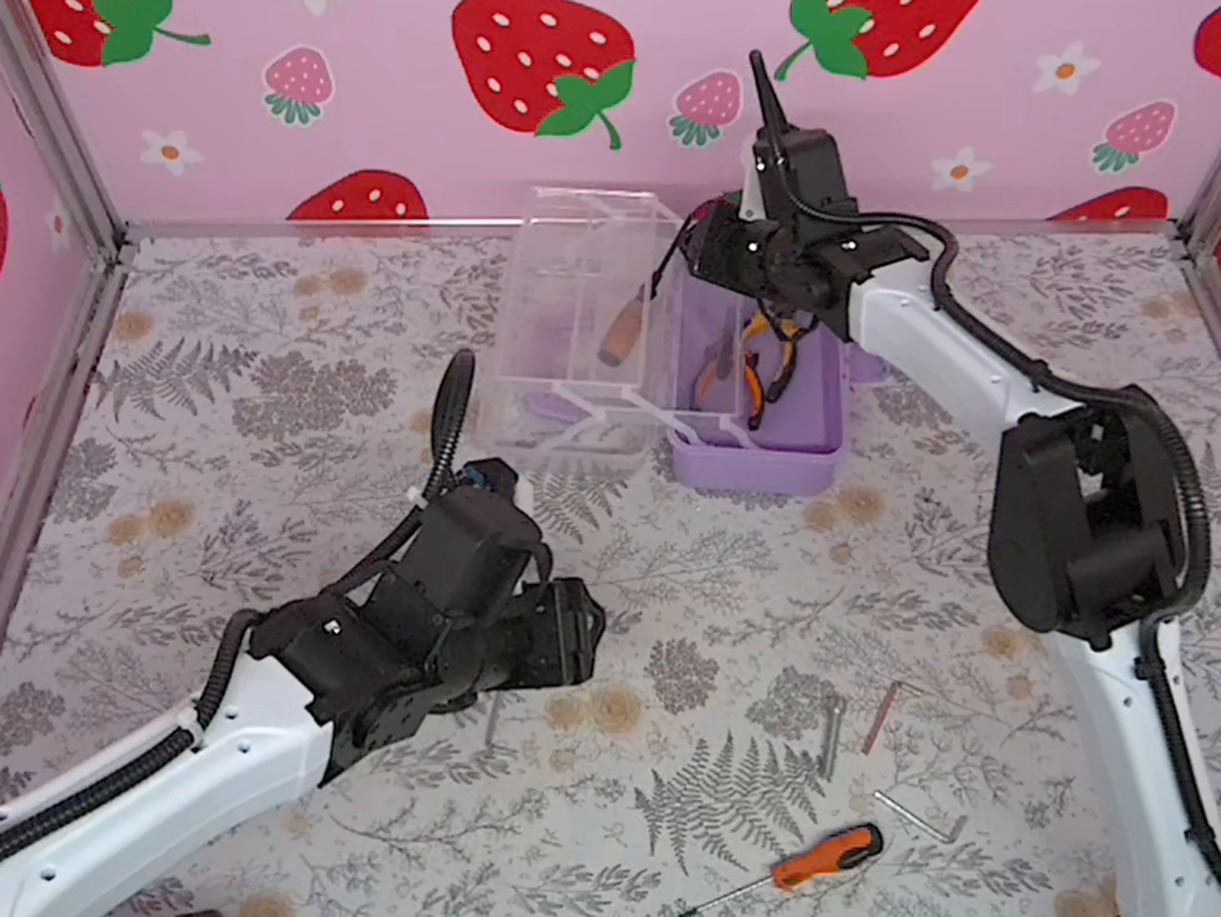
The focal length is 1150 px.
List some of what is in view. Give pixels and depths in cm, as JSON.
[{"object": "silver hex key", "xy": [895, 805], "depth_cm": 85.7}, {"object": "red hex key", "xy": [873, 734], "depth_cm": 89.4}, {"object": "small orange handled screwdriver", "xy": [866, 840], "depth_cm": 82.5}]
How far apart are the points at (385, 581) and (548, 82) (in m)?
0.647
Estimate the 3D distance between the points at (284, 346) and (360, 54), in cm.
29.7
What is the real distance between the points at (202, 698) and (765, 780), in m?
0.495
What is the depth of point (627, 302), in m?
1.050
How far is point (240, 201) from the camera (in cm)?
126.0
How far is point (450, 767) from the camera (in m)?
0.881
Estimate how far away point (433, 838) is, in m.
0.847
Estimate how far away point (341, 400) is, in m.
1.102
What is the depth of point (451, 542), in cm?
62.1
